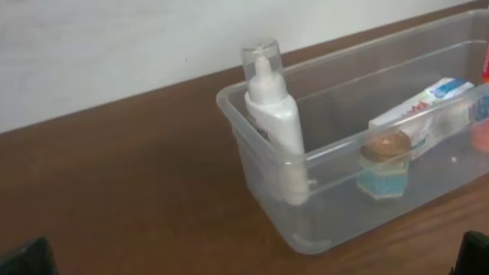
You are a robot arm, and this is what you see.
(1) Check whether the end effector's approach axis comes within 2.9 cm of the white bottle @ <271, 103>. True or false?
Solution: False
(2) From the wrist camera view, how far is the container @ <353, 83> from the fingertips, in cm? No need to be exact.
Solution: 33 cm
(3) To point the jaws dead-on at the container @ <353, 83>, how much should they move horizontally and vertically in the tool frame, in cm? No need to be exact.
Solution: Right: 9 cm, down: 8 cm
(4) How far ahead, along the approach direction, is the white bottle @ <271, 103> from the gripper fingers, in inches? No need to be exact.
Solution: 9 in
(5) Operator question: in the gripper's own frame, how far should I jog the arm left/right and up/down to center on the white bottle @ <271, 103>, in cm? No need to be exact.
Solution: Right: 1 cm, down: 6 cm
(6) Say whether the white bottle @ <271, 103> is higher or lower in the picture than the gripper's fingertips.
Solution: Higher
